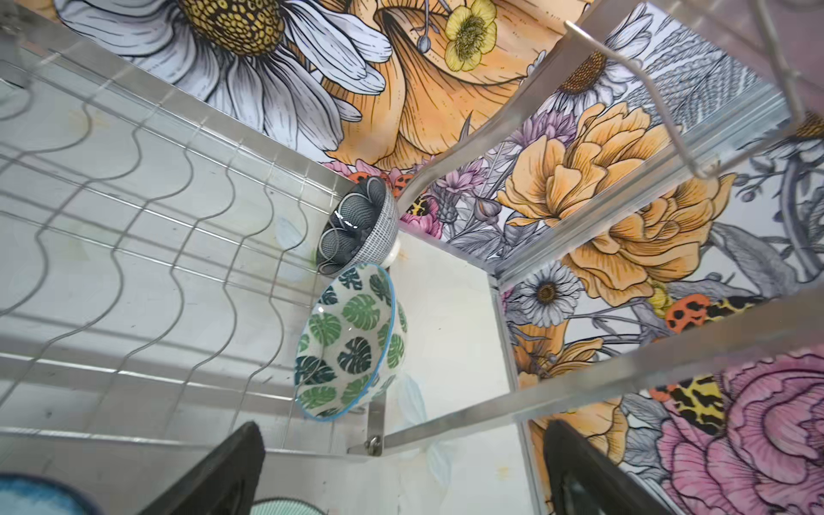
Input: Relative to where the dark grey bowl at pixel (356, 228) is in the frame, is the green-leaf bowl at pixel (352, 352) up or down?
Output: Down.
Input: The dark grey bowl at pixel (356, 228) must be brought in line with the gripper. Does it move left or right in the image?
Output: Right.
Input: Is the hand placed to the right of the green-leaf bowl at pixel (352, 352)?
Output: Yep.
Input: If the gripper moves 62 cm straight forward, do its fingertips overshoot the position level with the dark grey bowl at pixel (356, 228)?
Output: Yep.
